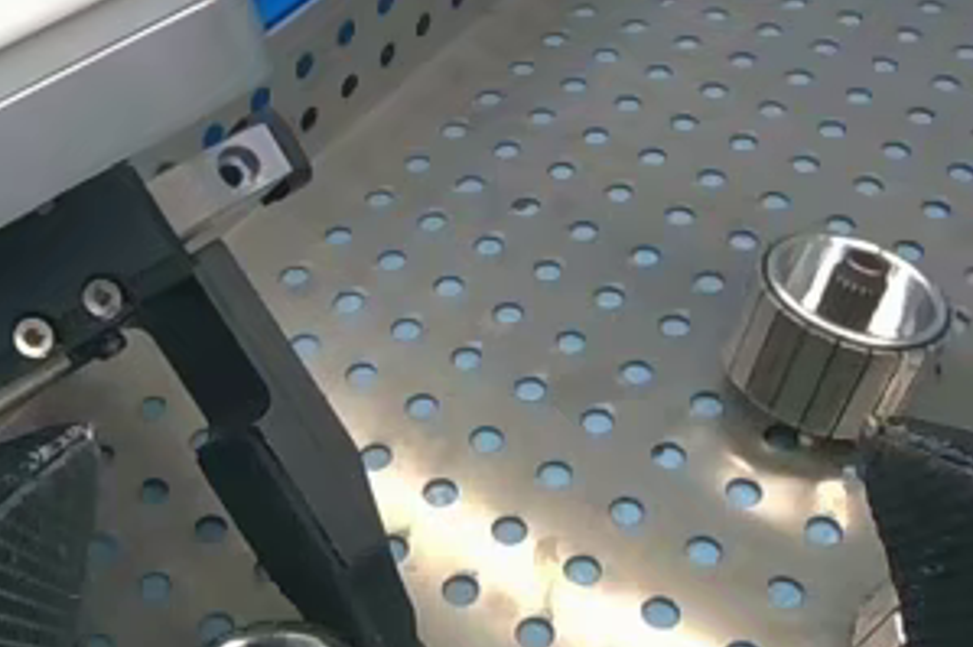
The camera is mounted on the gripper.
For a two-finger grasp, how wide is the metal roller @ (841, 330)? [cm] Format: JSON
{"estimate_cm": 3}
